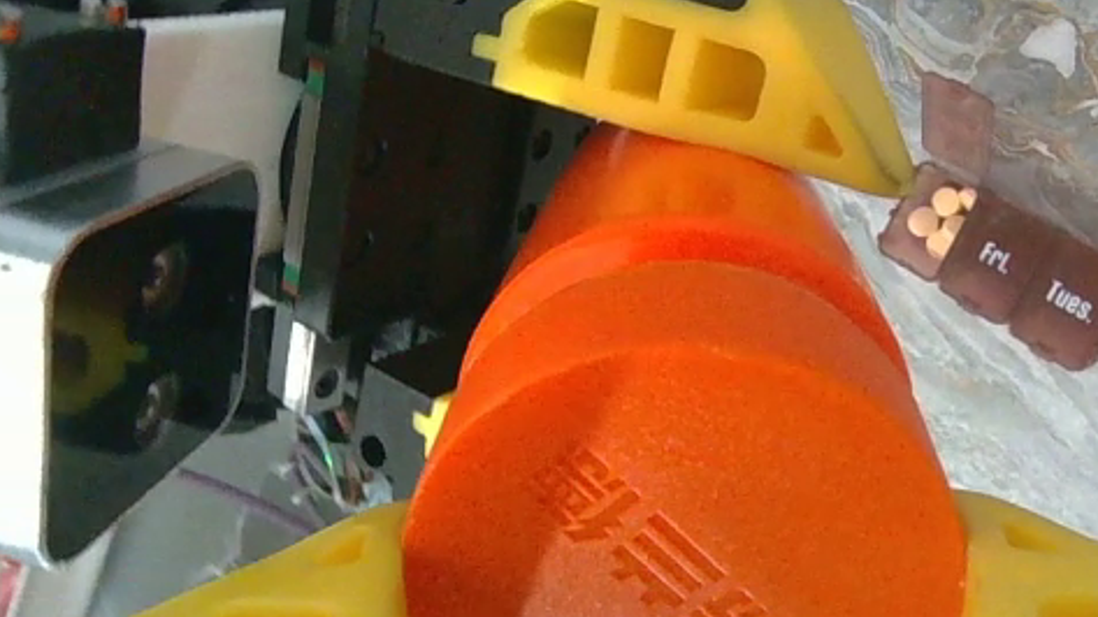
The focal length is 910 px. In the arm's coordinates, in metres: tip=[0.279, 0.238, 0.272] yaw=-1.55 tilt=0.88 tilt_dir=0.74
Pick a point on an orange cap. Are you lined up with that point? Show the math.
Orange cap: at (683, 541)
Where the gripper would land if it went straight down: (679, 555)
Gap right in the image ≈ 0.013 m
Gap up in the image ≈ 0.005 m
Image right, in the arm's axes = (cos(yaw), sin(yaw)) = (cos(-1.55), sin(-1.55)) = (0.021, -1.000)
Image up, in the arm's axes = (-sin(yaw), cos(yaw)) = (1.000, 0.021)
Move = gap right × image right + gap up × image up = 0.013 × (0.021, -1.000) + 0.005 × (1.000, 0.021) = (0.005, -0.013) m
Target = tip + move = (0.279, 0.238) + (0.005, -0.013) = (0.284, 0.225) m
Distance to move = √(0.005² + (-0.013)²) = 0.014 m
Lined up (within 0.02 m)? 0.014 < 0.02, so yes
